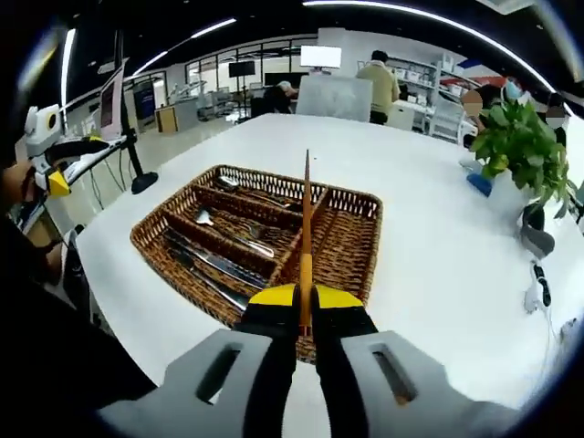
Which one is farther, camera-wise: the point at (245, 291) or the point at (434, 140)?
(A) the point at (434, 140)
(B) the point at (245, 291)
(A)

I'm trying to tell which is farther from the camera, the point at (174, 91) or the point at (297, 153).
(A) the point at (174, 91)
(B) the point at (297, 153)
(A)

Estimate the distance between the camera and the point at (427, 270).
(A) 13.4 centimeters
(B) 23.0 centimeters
(B)

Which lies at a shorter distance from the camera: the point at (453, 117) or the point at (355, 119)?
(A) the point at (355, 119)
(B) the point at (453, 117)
(A)

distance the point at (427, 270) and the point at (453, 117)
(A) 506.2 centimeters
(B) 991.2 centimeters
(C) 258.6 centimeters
(C)

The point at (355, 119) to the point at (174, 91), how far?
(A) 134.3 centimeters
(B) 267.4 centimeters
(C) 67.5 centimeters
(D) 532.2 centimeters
(D)

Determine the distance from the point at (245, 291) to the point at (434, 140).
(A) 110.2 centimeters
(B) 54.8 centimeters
(A)

